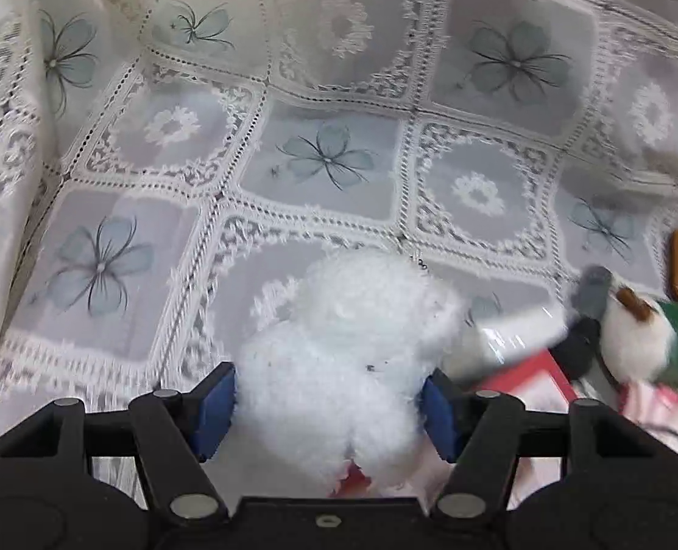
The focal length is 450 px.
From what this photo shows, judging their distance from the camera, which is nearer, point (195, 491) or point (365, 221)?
point (195, 491)

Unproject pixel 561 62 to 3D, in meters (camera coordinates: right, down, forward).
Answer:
(0.150, -0.141, 0.255)

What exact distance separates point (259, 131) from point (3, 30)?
20.4cm

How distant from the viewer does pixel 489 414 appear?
0.300ft

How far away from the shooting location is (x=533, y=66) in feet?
0.863

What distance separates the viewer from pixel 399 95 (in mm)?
316

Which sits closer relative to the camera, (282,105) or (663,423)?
(663,423)

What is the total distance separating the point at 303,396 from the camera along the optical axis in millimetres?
124

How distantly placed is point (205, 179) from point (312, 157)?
8.1 centimetres

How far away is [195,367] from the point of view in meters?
0.230

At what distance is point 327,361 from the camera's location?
12.8cm

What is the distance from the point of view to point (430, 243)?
12.01 inches

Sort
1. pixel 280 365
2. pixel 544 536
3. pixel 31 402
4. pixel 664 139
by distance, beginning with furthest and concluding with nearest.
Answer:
pixel 664 139, pixel 31 402, pixel 280 365, pixel 544 536

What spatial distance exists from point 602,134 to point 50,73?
39.4 cm

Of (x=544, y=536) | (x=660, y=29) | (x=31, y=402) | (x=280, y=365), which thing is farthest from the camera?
(x=660, y=29)

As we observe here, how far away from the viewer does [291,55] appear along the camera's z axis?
0.307m

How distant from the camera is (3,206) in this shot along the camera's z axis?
198 mm

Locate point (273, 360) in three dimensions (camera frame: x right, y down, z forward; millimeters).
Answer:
(-19, 25, 129)

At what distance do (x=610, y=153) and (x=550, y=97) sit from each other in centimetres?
6.8

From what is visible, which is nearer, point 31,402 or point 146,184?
point 31,402

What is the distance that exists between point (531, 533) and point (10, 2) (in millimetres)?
300

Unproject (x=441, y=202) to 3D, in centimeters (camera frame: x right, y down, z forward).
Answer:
(7.6, -5.3, 33.0)

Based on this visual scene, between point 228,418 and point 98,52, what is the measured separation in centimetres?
28.6
